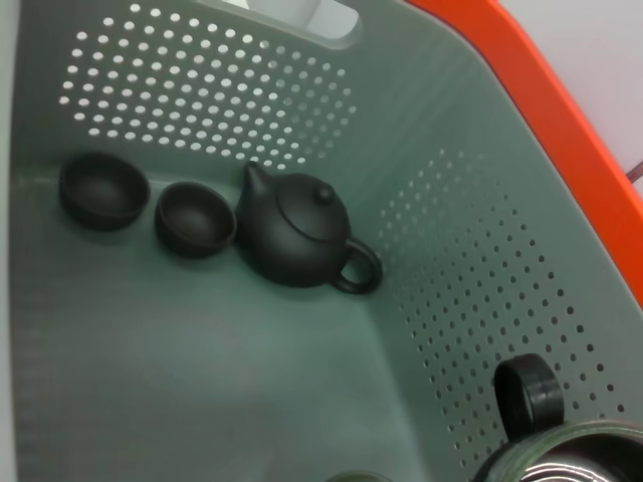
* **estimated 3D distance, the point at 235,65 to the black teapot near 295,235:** 4.0in
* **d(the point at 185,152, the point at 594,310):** 9.7in
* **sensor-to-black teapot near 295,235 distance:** 14.2in
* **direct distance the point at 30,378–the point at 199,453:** 3.3in
